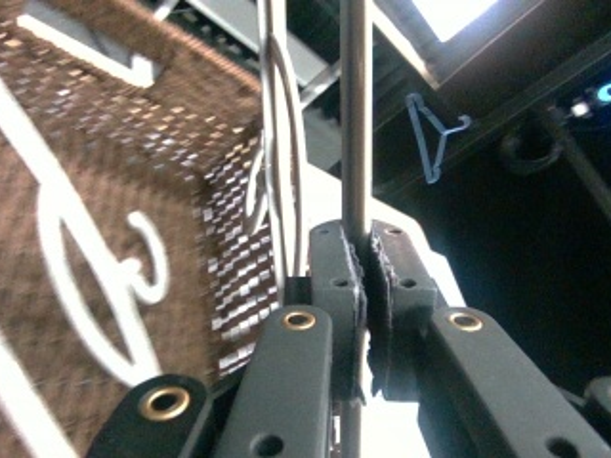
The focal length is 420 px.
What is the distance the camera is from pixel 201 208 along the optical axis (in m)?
0.378

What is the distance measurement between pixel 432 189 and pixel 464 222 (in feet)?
0.678

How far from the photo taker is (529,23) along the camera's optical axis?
1380 millimetres

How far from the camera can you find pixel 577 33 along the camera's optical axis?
1.345 m

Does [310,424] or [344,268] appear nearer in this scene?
[310,424]

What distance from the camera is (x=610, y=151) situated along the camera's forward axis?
4.413 feet

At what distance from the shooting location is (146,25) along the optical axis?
0.861 ft

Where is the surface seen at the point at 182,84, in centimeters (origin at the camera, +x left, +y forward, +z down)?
(9.0, 30.7, -10.6)

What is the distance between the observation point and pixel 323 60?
1.923m

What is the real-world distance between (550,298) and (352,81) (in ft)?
5.074

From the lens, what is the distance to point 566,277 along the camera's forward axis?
135.8cm

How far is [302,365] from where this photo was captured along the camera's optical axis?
0.061 meters

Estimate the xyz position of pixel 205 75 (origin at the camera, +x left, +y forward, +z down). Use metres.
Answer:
(0.073, 0.303, -0.112)

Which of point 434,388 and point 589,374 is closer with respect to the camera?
point 434,388

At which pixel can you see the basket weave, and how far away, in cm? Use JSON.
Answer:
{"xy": [230, 218], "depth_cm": 34.6}

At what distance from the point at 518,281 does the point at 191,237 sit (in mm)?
1408

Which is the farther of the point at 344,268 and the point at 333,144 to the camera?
the point at 333,144

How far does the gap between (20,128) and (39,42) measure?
0.061m
